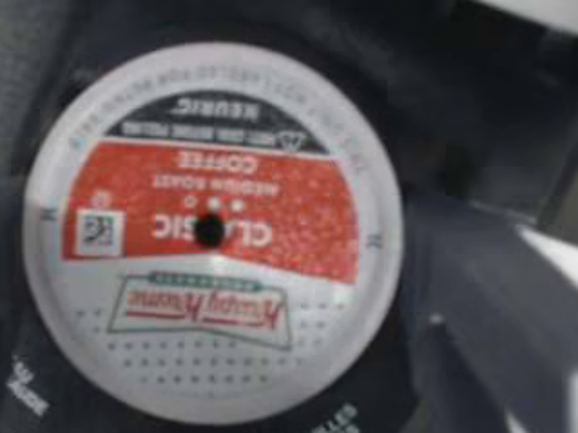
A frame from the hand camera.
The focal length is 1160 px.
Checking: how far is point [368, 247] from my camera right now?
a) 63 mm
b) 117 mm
b
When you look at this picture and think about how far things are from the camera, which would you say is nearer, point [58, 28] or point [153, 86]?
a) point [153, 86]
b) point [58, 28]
a
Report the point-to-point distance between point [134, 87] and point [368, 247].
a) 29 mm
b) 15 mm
a
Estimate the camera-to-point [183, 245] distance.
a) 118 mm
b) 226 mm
a
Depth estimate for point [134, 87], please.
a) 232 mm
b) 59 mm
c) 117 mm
c
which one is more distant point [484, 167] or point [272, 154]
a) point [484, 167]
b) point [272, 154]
a
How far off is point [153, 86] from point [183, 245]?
17 mm
